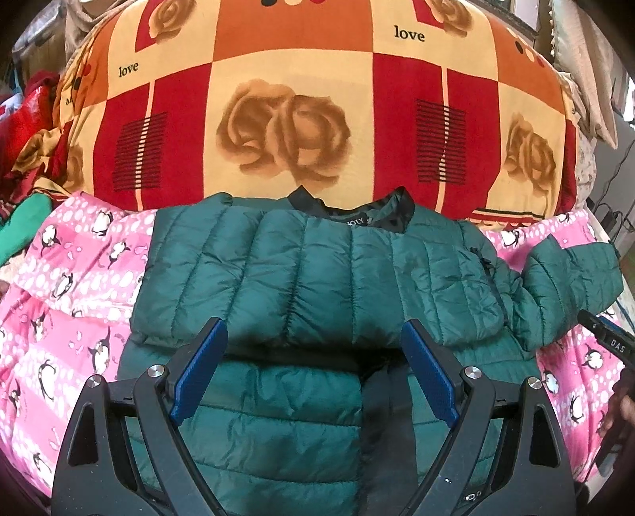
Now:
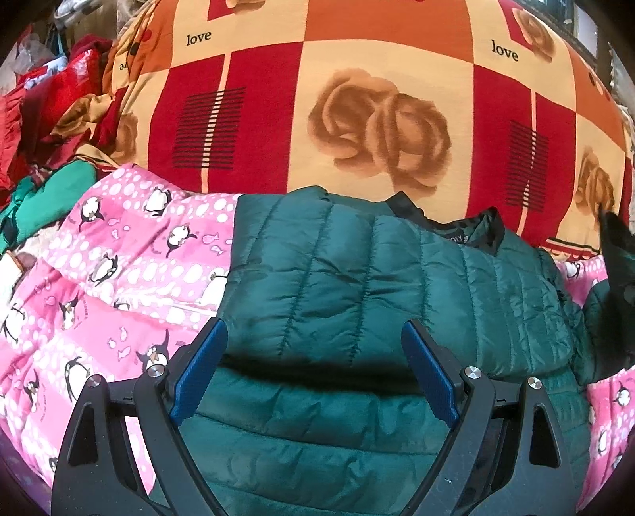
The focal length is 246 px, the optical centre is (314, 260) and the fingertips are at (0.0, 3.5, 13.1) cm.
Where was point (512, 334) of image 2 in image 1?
[410, 306]
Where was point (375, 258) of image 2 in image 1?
[255, 247]
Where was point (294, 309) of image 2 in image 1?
[183, 294]
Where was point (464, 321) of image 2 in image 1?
[340, 295]
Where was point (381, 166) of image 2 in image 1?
[282, 165]
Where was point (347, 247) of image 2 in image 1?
[230, 240]
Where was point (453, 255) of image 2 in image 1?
[338, 236]
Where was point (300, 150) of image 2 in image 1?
[211, 162]
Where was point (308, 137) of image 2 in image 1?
[217, 150]
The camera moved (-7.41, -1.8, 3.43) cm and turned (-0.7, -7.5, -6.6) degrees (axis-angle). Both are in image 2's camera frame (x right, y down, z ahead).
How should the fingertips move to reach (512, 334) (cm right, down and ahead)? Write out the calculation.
In image 1: (410, 306)
Lens distortion: too large to triangulate
Depth by eye ≈ 16.4 cm
Right of the camera ≈ 18.4 cm
Down from the camera ≈ 6.9 cm
From the fingertips = (right, down, depth) − fingertips = (18.4, 6.9, 16.4) − (0.0, 3.5, 13.1) = (18.4, 3.4, 3.3) cm
Would the fingertips close on that exact spot? no
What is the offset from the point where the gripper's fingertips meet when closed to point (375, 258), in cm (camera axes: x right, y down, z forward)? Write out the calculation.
In image 1: (255, 247)
Lens distortion: small
With the camera's turn undone = (255, 247) rotated by (0.7, 7.5, 6.6) degrees = (290, 240)
Disparity in x = 290 − 375 = -85 px
Pixels from centre = 290 − 314 = -24 px
Depth = (focal length × move right − pixels from centre × move ahead) ÷ disparity = (246 × (-7.41) − (-24) × 3.43) ÷ (-85) = (-1822.86 − (-82.32)) ÷ (-85) = -1740.54 ÷ (-85) = 20.5 cm
Right of the camera = (x − centre x) × depth ÷ focal length = (375 − 314) × 20.5 ÷ 246 = 5.1 cm
Down from the camera = (y − centre y) × depth ÷ focal length = (258 − 260) × 20.5 ÷ 246 = -0.2 cm
From the fingertips = (right, down, depth) − fingertips = (5.1, -0.2, 20.5) − (0.0, 3.5, 13.1) = (5.1, -3.7, 7.4) cm
Would the fingertips close on that exact spot? no
